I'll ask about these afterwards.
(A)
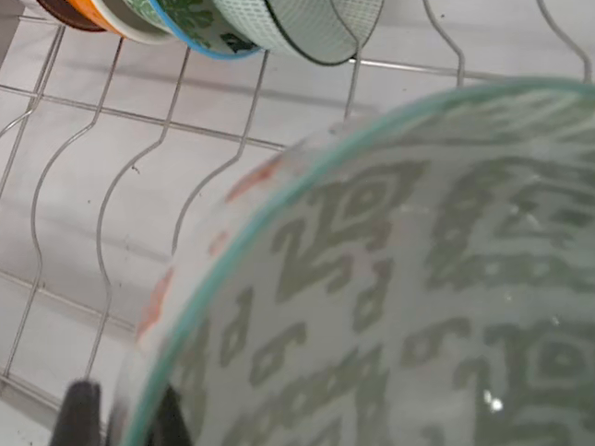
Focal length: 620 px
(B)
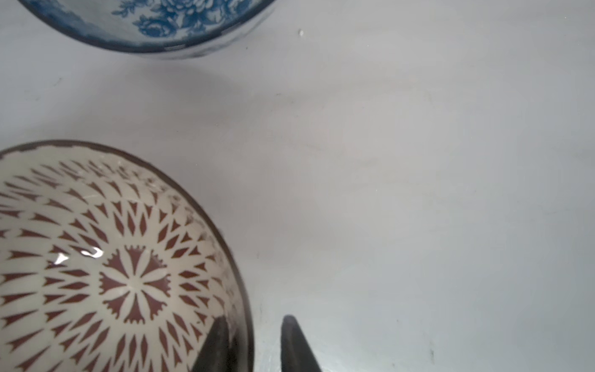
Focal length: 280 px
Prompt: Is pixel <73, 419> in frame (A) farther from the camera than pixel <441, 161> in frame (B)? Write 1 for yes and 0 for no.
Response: 0

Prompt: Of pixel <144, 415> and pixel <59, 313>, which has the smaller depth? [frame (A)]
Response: Pixel <144, 415>.

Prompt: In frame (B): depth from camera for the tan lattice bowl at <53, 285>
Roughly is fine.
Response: 10 centimeters.

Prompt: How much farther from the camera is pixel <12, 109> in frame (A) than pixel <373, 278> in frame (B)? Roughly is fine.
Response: 20 centimeters.

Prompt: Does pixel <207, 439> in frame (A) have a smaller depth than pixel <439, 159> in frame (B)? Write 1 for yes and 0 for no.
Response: 1

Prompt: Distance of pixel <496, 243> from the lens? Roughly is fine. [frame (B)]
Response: 15 centimeters.

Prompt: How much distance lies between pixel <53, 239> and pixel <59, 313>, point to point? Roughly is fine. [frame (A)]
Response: 4 centimeters.

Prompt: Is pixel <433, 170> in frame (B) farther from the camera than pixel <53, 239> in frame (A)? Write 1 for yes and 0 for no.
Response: 0

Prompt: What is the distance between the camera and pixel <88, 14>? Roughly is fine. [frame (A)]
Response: 24 centimeters.

